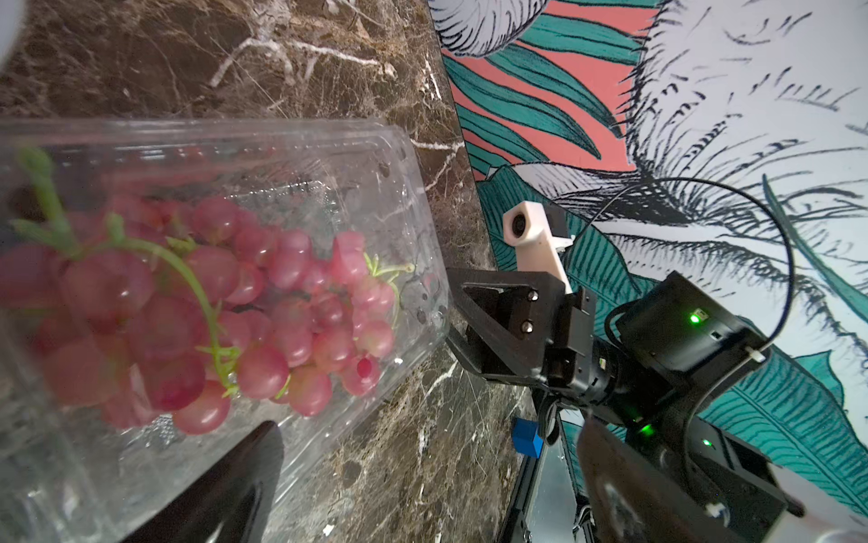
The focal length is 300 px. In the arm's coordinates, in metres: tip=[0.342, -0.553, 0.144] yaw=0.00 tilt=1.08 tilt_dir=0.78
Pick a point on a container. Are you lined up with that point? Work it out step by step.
Container: pixel (64, 491)
Going straight down, the gripper lands at: (251, 390)
Offset right in the picture ≈ -0.063 m
Offset up in the picture ≈ -0.024 m
Picture right, in the arm's axes = (cos(yaw), sin(yaw)) = (cos(0.00), sin(0.00)) = (1.000, 0.000)
Picture up, in the arm's axes = (-sin(yaw), cos(yaw)) = (0.000, 1.000)
Move = offset right * picture right + offset up * picture up = -0.063 * (1.000, 0.000) + (-0.024) * (0.000, 1.000) = (-0.063, -0.024) m
New position = tip + move = (0.342, -0.553) + (-0.063, -0.024) = (0.279, -0.577) m
Length of the move = sqrt((-0.063)^2 + (-0.024)^2) = 0.067 m
Lined up (within 0.02 m)? 0.067 >= 0.02, so no
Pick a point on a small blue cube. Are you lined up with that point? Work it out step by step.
Small blue cube: pixel (525, 440)
Going straight down, the gripper lands at: (251, 390)
Offset right in the picture ≈ 0.351 m
Offset up in the picture ≈ -0.105 m
Picture right, in the arm's axes = (cos(yaw), sin(yaw)) = (cos(0.00), sin(0.00)) = (1.000, 0.000)
Picture up, in the arm's axes = (-sin(yaw), cos(yaw)) = (0.000, 1.000)
Move = offset right * picture right + offset up * picture up = 0.351 * (1.000, 0.000) + (-0.105) * (0.000, 1.000) = (0.351, -0.105) m
New position = tip + move = (0.342, -0.553) + (0.351, -0.105) = (0.693, -0.658) m
Length of the move = sqrt(0.351^2 + (-0.105)^2) = 0.366 m
Lined up (within 0.02 m)? 0.366 >= 0.02, so no
